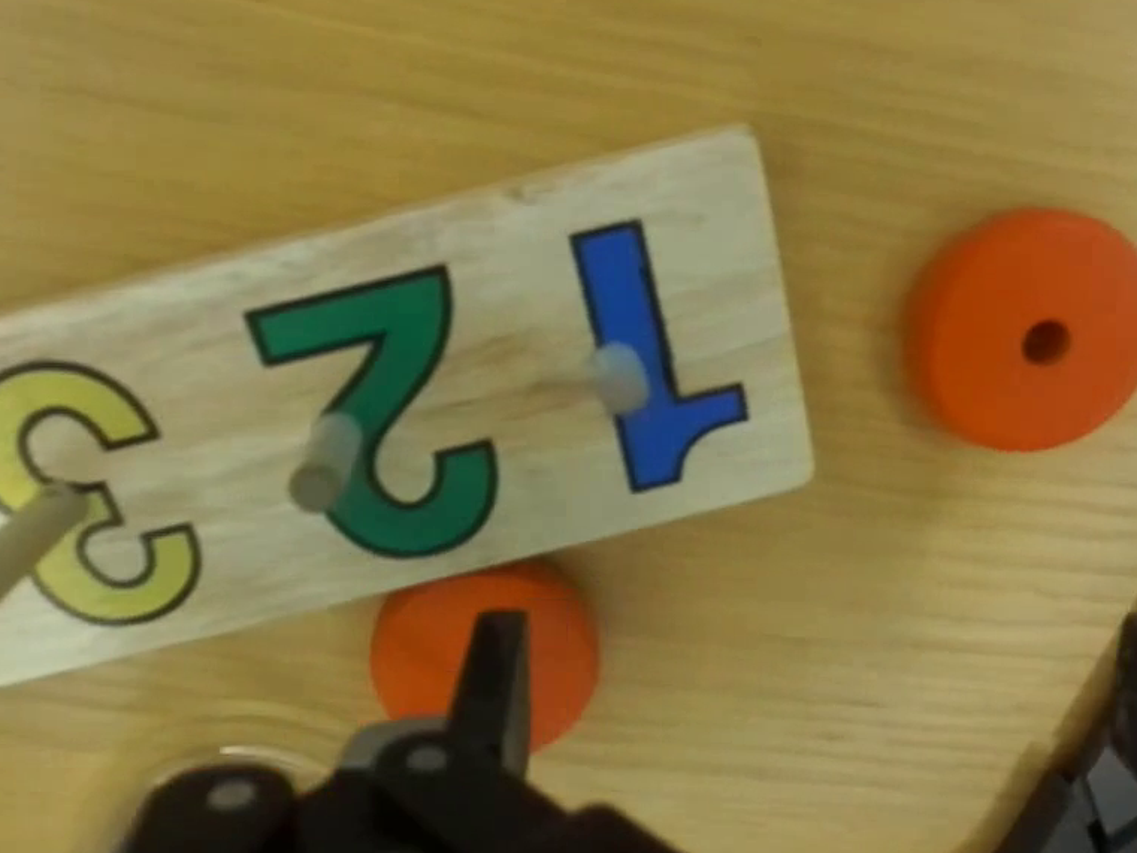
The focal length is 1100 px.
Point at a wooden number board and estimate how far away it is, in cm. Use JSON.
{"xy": [425, 318], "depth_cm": 15.4}
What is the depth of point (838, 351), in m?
0.169
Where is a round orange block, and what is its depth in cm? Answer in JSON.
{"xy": [1036, 296], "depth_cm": 15.7}
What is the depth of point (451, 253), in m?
0.151
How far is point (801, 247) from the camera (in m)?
0.162
